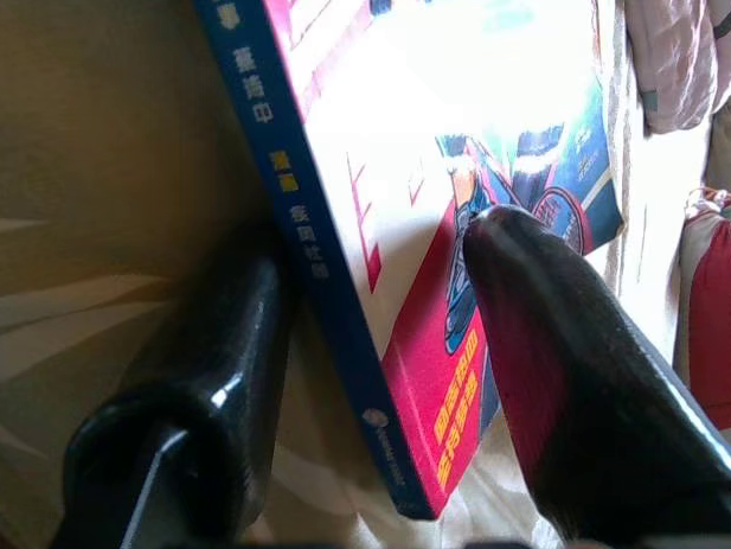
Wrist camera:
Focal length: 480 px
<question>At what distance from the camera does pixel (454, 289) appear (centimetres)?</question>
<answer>It's 11.1 cm away.</answer>
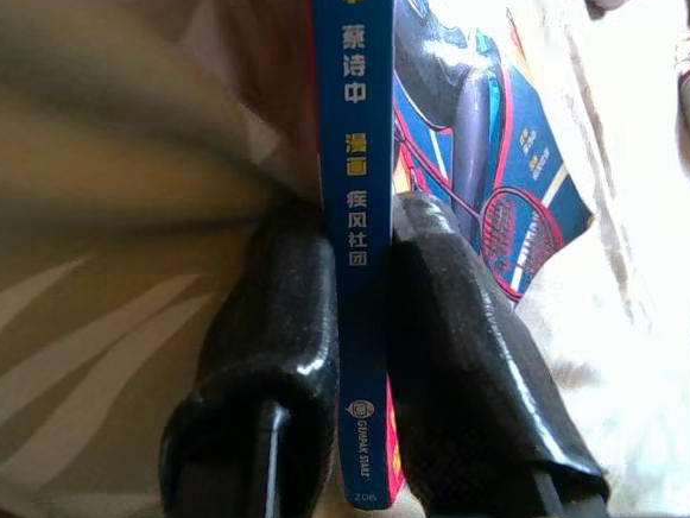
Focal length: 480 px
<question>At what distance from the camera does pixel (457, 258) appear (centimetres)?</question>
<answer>It's 7.0 cm away.</answer>
